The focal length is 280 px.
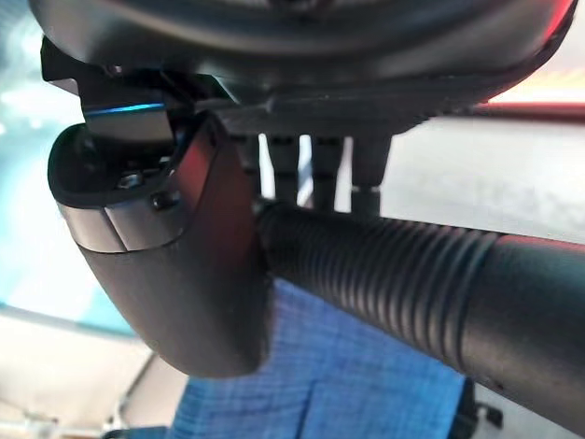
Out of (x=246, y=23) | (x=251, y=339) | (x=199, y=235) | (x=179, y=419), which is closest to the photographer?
(x=246, y=23)

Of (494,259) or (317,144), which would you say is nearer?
(494,259)

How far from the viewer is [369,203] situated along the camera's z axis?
0.136m

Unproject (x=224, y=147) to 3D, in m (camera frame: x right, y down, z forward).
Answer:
(-0.017, -0.018, 0.073)

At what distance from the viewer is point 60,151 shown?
6.2 centimetres

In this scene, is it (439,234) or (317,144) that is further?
(317,144)

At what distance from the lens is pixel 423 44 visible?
49 mm

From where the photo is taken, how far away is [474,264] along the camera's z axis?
6.7 centimetres

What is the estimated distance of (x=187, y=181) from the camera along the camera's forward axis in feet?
0.203

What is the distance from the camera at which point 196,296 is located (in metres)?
0.073

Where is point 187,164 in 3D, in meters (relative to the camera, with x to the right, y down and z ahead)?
(-0.023, -0.012, 0.062)

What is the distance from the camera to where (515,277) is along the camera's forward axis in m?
0.060

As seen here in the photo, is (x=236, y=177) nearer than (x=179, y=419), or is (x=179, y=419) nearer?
(x=236, y=177)

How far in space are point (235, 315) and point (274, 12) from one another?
73 mm

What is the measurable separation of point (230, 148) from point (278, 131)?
0.019 m

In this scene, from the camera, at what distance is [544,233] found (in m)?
0.628

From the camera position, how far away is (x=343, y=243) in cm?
8.9

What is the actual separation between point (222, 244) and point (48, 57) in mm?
52

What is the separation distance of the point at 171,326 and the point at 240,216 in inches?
1.39

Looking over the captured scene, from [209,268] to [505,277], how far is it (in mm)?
69

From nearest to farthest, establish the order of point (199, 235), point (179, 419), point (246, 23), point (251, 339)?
point (246, 23) < point (199, 235) < point (251, 339) < point (179, 419)

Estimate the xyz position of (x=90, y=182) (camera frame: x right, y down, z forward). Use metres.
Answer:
(-0.044, -0.008, 0.062)

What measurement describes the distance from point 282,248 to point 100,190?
2.33 inches
